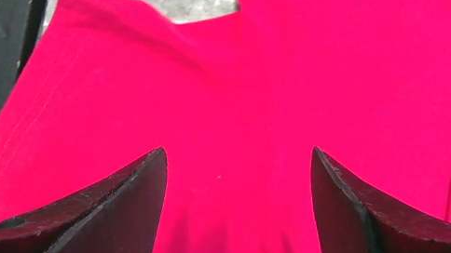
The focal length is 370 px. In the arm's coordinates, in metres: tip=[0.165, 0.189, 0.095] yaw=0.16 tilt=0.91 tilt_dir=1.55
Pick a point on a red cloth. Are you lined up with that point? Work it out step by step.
Red cloth: pixel (379, 46)
Where the gripper would land, going straight down: (212, 144)
Error right in the image ~ 0.117 m
Error up in the image ~ 0.068 m
Image right, in the arm's axes = (cos(yaw), sin(yaw)) = (cos(0.16), sin(0.16)) = (0.987, 0.159)
Image up, in the arm's axes = (-sin(yaw), cos(yaw)) = (-0.159, 0.987)
Move = error right * image right + error up * image up = 0.117 * (0.987, 0.159) + 0.068 * (-0.159, 0.987) = (0.105, 0.086) m
Target = tip + move = (0.165, 0.189) + (0.105, 0.086) = (0.270, 0.275) m
Distance to move = sqrt(0.105**2 + 0.086**2) = 0.136 m
Lined up (within 0.02 m)? 0.136 >= 0.02, so no
